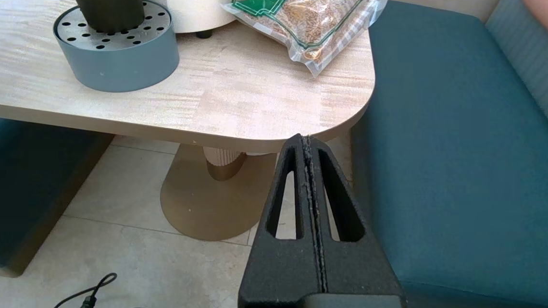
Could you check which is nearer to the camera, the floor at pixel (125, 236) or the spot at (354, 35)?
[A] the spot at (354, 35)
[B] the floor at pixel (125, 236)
A
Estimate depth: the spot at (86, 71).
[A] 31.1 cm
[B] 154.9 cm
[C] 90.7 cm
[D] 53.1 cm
A
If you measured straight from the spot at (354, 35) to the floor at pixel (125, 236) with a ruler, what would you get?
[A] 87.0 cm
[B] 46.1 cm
A
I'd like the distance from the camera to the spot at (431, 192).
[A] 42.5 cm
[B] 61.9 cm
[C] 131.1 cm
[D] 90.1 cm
B
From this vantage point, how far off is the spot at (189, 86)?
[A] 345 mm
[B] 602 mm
A
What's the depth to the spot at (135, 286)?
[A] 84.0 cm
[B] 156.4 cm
A
